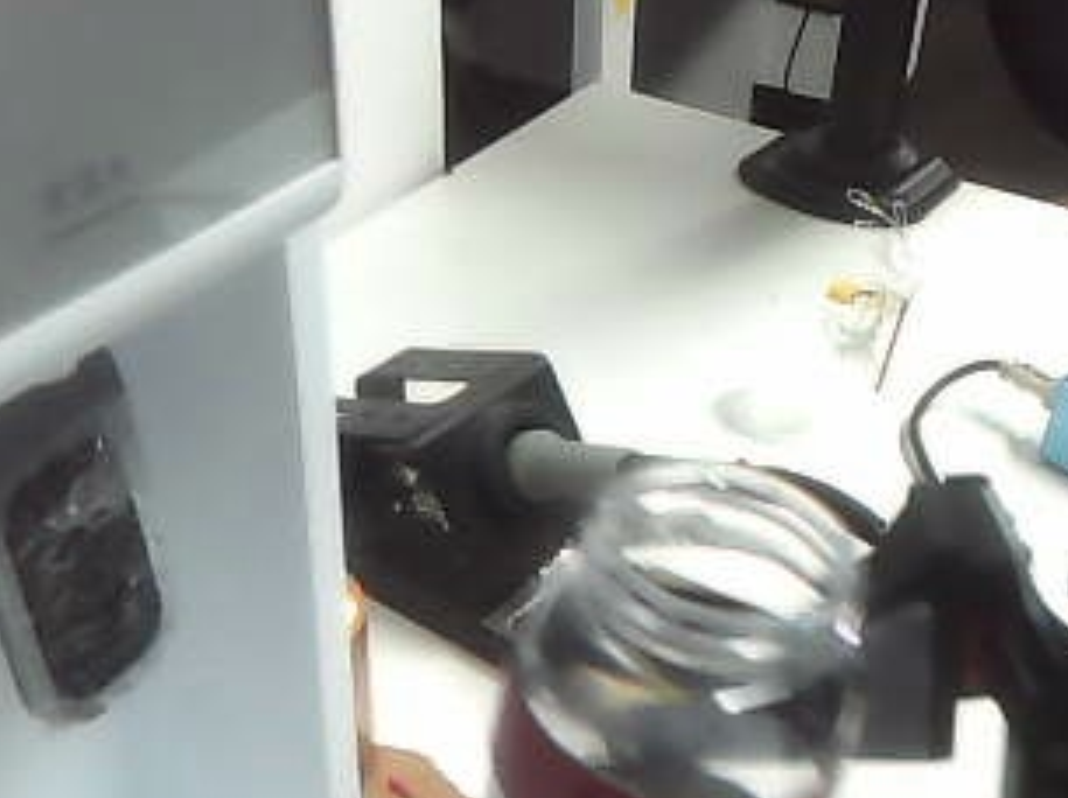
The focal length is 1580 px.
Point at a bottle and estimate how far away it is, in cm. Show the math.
Position in the image: (670, 726)
Opposite edges: (498, 716), (826, 787)
Size in pixels = √((826 - 498)² + (787 - 716)²) = 336 px
Physical size ≈ 5.6 cm
Depth = focal length × physical size / size in pixels = 1580 × 5.6 / 336 = 26.3 cm
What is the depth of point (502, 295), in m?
0.712
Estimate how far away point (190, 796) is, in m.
0.427
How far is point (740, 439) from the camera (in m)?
0.632
